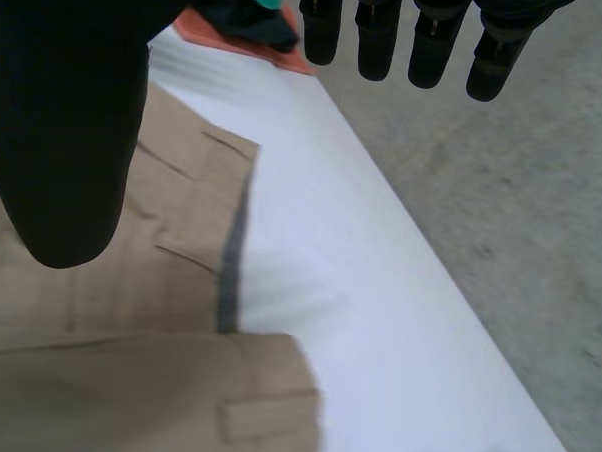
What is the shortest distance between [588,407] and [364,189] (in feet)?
1.523

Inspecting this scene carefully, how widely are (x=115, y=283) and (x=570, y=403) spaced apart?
669mm

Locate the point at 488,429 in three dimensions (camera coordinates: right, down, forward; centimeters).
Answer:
(22.4, 24.3, 47.0)

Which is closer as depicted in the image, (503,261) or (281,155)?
(281,155)

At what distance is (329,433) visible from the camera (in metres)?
0.306

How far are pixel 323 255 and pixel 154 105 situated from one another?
9.11 inches

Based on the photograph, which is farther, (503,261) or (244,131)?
(503,261)

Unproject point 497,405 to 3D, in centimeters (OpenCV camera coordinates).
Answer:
(26.3, 24.0, 52.5)

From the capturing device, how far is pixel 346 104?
81.8 centimetres

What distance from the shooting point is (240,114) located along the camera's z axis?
509 millimetres

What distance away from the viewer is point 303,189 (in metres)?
0.504

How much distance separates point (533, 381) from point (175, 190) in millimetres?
624

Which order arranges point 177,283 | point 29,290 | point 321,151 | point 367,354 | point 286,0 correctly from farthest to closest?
point 286,0, point 321,151, point 367,354, point 177,283, point 29,290

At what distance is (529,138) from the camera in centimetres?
61.5

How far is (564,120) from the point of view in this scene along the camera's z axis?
1.921ft

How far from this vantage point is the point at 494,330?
65.6cm

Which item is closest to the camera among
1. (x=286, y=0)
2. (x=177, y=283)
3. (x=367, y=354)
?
(x=177, y=283)

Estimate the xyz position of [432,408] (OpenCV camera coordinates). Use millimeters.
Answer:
(139, 193, 416)

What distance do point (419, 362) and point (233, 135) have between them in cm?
32.6

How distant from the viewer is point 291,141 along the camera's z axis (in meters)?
0.567

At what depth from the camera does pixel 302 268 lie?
0.405 metres

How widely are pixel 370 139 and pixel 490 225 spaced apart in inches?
11.05

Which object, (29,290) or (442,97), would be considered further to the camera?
(442,97)
